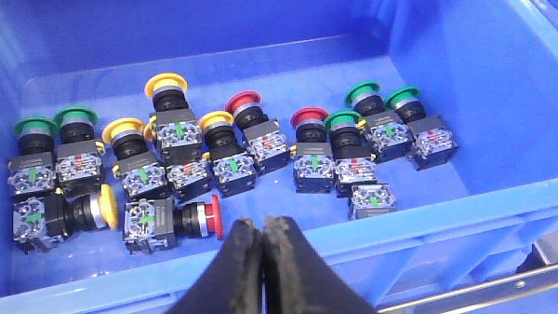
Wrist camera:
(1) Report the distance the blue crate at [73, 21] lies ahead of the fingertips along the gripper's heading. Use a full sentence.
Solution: The remaining forward travel before the fingers are even with the blue crate at [73, 21] is 35.3 centimeters.
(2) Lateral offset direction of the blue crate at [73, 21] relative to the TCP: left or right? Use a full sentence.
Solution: Measured against the claw, the blue crate at [73, 21] lies left.
